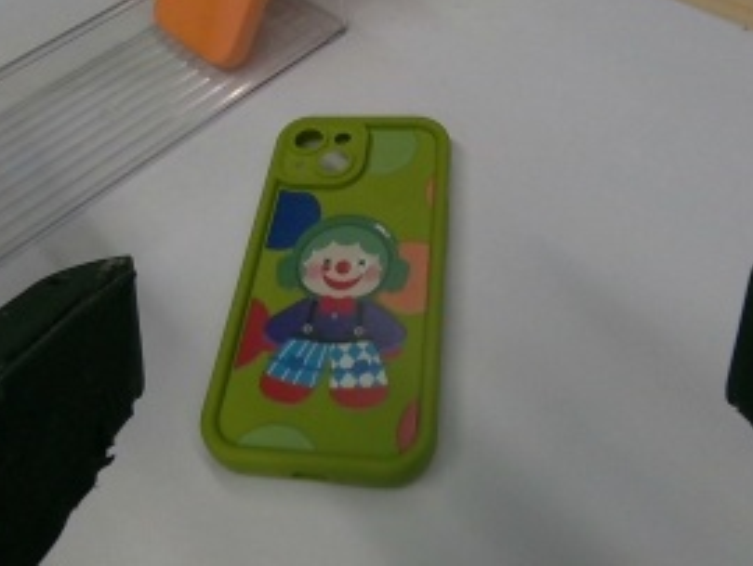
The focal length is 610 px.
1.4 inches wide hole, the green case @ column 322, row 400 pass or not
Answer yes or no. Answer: No.
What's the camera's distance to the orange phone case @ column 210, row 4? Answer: 30.8 centimeters.
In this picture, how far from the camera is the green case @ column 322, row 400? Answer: 19.5 centimeters.
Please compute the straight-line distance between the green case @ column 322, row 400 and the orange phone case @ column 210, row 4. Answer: 21.5 centimeters.
